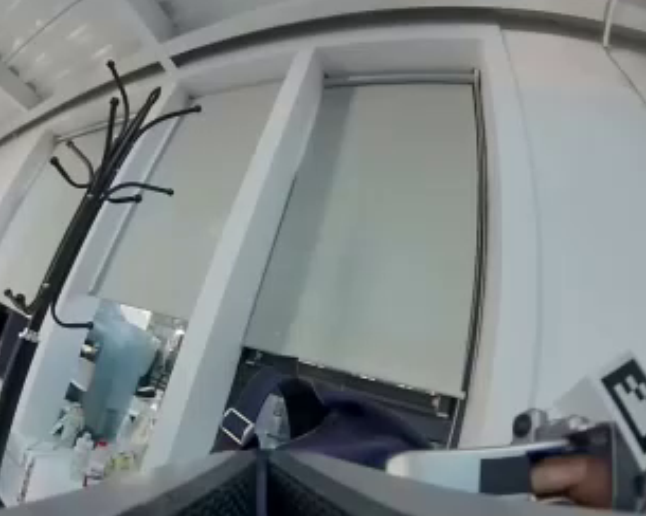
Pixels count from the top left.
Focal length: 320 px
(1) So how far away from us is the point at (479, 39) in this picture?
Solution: From the viewpoint of this photo, the point at (479, 39) is 128.1 centimetres away.
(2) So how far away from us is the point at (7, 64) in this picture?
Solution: From the viewpoint of this photo, the point at (7, 64) is 189.7 centimetres away.
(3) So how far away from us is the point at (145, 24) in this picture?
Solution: From the viewpoint of this photo, the point at (145, 24) is 152.3 centimetres away.
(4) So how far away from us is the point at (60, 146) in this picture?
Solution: From the viewpoint of this photo, the point at (60, 146) is 236.4 centimetres away.
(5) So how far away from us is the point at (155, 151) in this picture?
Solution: From the viewpoint of this photo, the point at (155, 151) is 166.4 centimetres away.
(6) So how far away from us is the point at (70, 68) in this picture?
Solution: From the viewpoint of this photo, the point at (70, 68) is 202.8 centimetres away.
